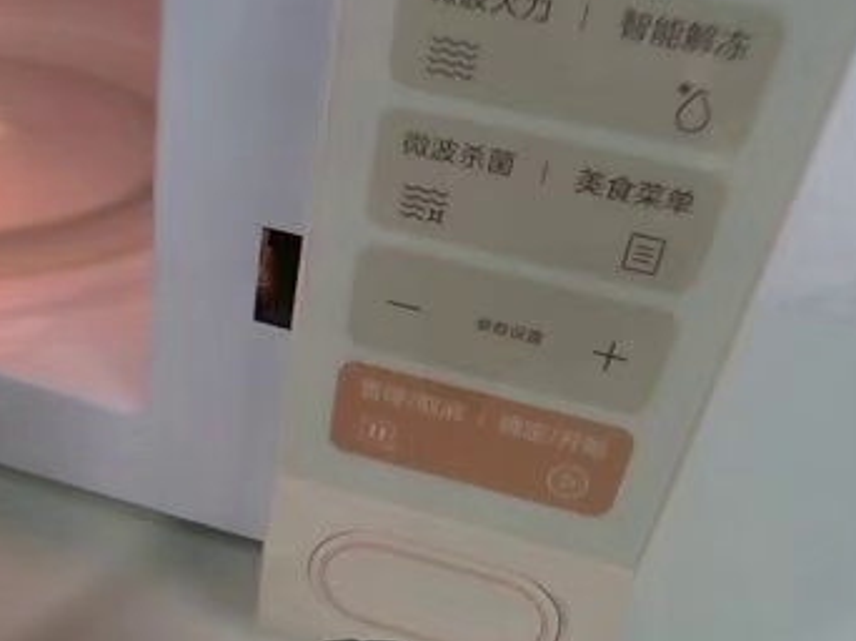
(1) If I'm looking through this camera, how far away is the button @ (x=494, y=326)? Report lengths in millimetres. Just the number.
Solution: 184
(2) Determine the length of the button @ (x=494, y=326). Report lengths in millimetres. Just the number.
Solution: 58
